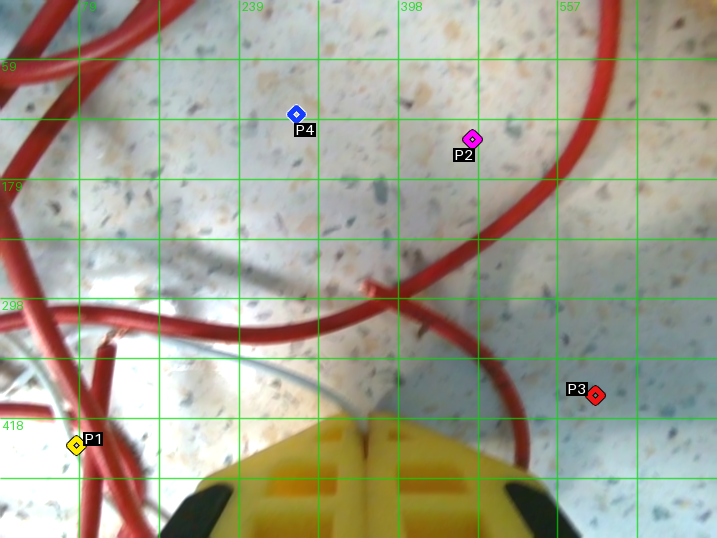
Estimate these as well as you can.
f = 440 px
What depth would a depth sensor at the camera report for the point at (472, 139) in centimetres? About 8.0 centimetres.
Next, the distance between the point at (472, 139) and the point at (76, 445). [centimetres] About 10.6 centimetres.
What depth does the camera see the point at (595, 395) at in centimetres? About 9.2 centimetres.
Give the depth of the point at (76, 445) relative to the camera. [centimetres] About 9.7 centimetres.
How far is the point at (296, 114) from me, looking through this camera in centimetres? About 7.9 centimetres.
